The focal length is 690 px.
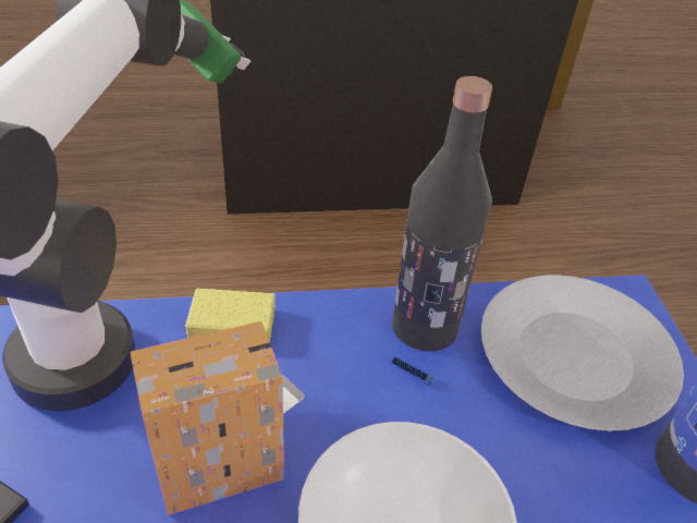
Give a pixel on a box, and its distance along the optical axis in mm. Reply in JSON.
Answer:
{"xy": [212, 414], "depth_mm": 524}

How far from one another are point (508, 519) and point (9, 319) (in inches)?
21.73

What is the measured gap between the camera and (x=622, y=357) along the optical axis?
0.754 m

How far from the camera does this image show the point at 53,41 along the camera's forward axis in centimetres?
60.6

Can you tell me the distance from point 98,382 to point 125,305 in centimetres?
13.2

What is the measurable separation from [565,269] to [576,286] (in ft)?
3.423

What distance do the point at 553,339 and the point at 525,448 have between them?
0.149 meters

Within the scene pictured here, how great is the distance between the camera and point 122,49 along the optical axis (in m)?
0.686

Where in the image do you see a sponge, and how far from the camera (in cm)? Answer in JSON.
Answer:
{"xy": [229, 311], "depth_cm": 73.7}

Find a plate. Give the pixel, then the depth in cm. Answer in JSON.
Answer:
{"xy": [582, 352], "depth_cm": 75.7}

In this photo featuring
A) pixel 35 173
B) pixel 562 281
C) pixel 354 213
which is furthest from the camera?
pixel 354 213

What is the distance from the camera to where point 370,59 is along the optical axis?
5.325 feet

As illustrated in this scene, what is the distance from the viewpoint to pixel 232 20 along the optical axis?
4.976 ft

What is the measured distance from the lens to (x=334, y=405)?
0.691 metres

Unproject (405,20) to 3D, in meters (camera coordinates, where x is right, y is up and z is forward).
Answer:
(0.130, 0.550, 1.567)

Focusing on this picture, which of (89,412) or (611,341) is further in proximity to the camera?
(611,341)

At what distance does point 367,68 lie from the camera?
5.373ft

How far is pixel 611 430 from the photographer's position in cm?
68.9

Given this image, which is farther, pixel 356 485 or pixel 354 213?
pixel 354 213

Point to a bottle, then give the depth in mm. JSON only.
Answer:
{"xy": [444, 228], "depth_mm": 630}

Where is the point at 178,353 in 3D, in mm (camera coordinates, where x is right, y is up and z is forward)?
(-132, -71, 533)
